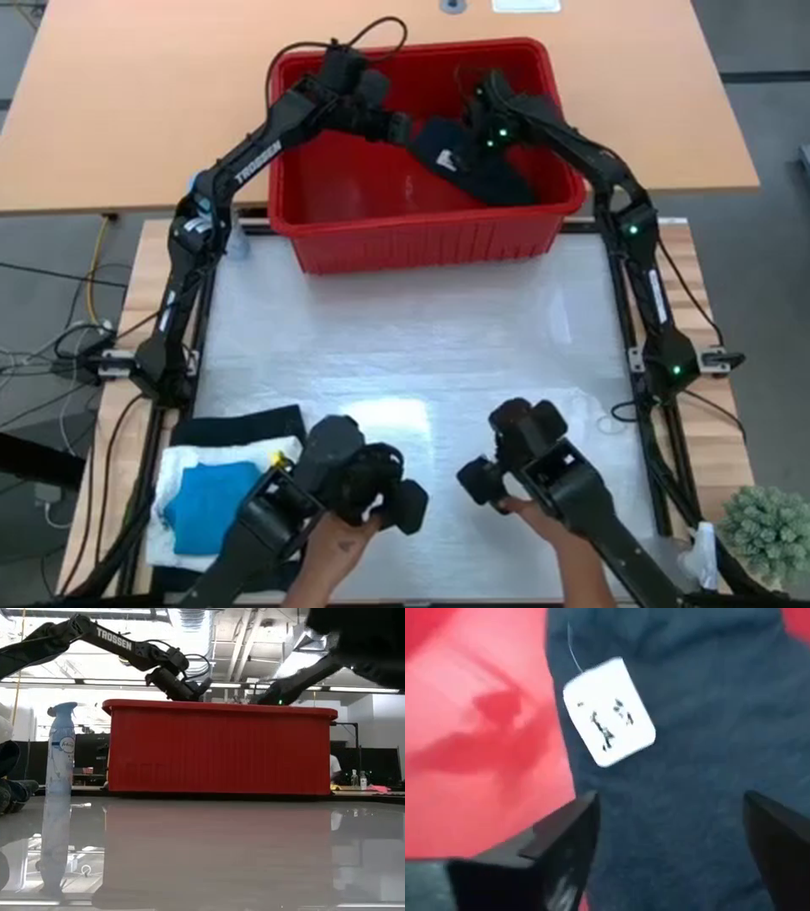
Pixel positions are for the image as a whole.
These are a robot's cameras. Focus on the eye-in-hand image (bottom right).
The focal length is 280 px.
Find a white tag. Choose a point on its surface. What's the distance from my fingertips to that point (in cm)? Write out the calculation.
Where the fingertips would meet: pixel (672, 804), depth ≈ 10.9 cm
White tag: pixel (609, 714), depth ≈ 14.8 cm
Ahead = object depth − fingertip depth = 14.8 − 10.9 = 3.9 cm
Right of the fingertips ≈ -2.9 cm
Down from the fingertips ≈ -4.1 cm
Distance = √(ahead² + right² + down²) = √(3.9² + (-2.9)² + (-4.1)²) = 6.4 cm
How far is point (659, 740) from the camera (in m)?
0.158
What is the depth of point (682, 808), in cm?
15.7
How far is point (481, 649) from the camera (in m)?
0.176
